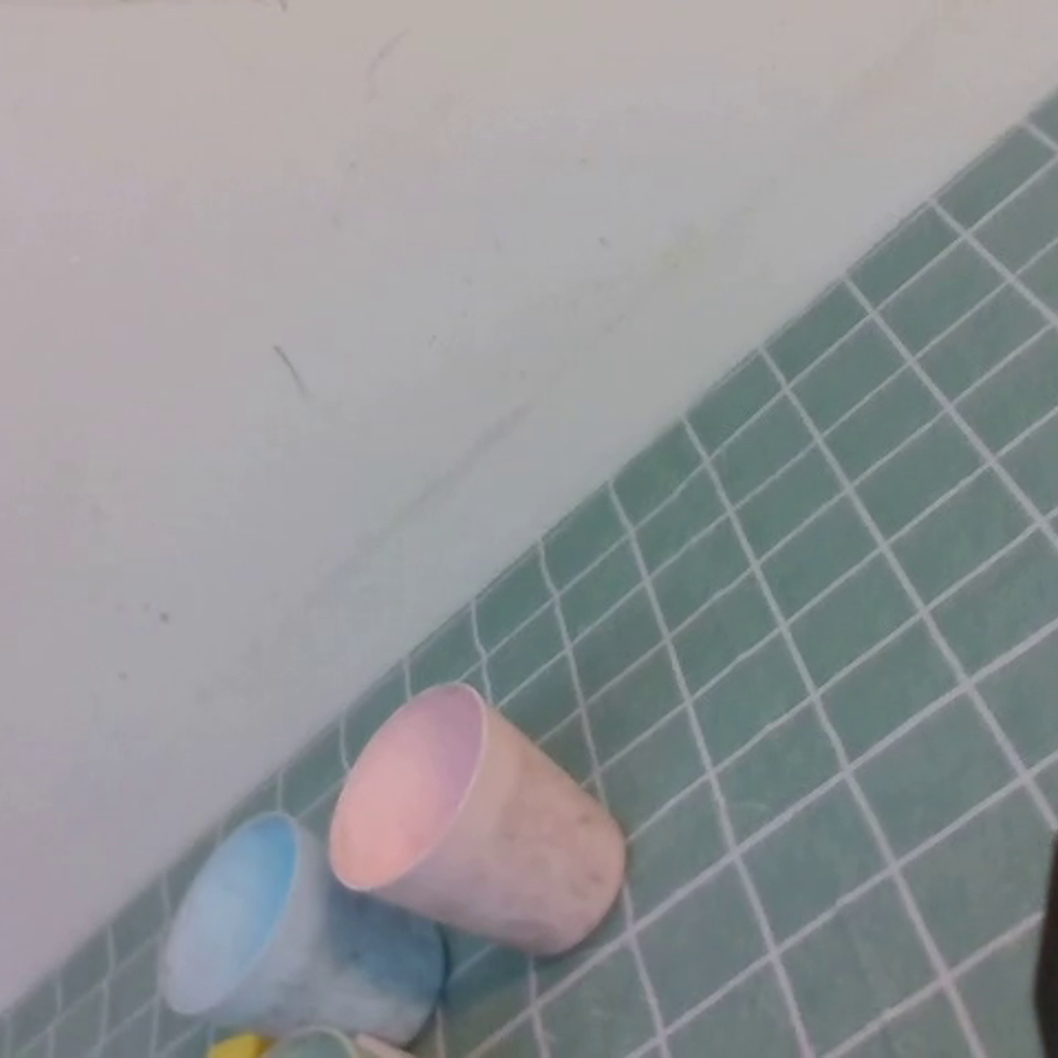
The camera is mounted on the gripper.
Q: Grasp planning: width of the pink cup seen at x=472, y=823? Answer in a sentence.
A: The pink cup seen at x=472, y=823 is approximately 0.065 meters in width.
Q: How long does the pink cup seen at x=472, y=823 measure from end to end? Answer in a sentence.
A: A ruler laid along the pink cup seen at x=472, y=823 would read about 0.104 meters.
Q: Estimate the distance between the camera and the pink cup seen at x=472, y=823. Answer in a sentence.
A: The distance from the camera to the pink cup seen at x=472, y=823 is 0.415 meters.
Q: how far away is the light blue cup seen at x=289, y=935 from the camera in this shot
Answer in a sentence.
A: In this image, the depth of the light blue cup seen at x=289, y=935 is roughly 0.451 meters.
